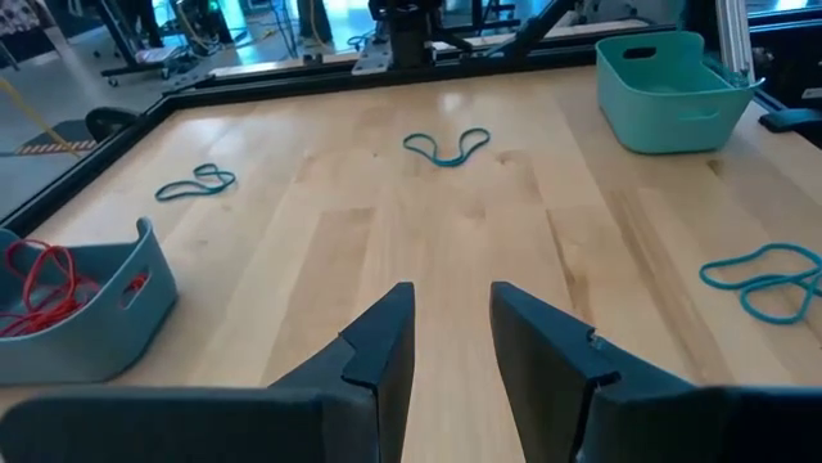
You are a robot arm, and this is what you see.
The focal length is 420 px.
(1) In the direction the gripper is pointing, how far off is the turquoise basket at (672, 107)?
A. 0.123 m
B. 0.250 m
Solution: B.
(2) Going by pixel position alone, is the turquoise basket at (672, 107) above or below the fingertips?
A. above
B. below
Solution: A.
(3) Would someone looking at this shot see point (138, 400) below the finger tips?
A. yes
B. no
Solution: A.
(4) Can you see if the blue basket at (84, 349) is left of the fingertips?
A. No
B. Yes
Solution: B.
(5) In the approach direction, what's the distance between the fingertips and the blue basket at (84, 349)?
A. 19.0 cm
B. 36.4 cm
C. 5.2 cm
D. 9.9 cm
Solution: D.
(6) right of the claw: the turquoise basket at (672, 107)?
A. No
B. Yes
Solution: B.
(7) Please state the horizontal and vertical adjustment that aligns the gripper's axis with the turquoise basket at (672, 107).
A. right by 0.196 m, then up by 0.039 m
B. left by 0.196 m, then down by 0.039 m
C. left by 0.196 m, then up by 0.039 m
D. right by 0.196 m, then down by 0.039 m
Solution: A.
